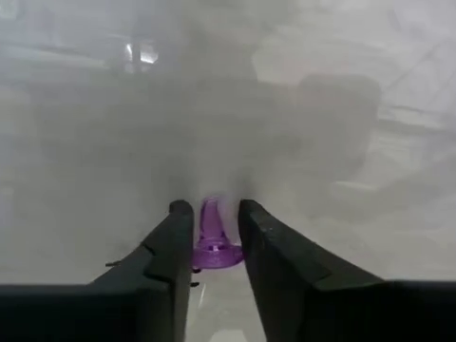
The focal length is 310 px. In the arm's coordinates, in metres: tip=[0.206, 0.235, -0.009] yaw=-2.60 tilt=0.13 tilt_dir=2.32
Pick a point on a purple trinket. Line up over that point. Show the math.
Purple trinket: pixel (212, 243)
Where the gripper would land: (222, 219)
Offset right in the picture ≈ -0.004 m
Offset up in the picture ≈ -0.008 m
Picture right, in the arm's axes = (cos(yaw), sin(yaw)) = (cos(-2.60), sin(-2.60)) = (-0.857, -0.516)
Picture up, in the arm's axes = (-sin(yaw), cos(yaw)) = (0.516, -0.857)
Move = offset right × picture right + offset up × picture up = -0.004 × (-0.857, -0.516) + (-0.008) × (0.516, -0.857) = (-0.001, 0.009) m
Target = tip + move = (0.206, 0.235) + (-0.001, 0.009) = (0.205, 0.244) m
Length of the move = √((-0.001)² + 0.009²) = 0.009 m
Lined up before moving (within 0.02 m)? 0.009 < 0.02, so yes
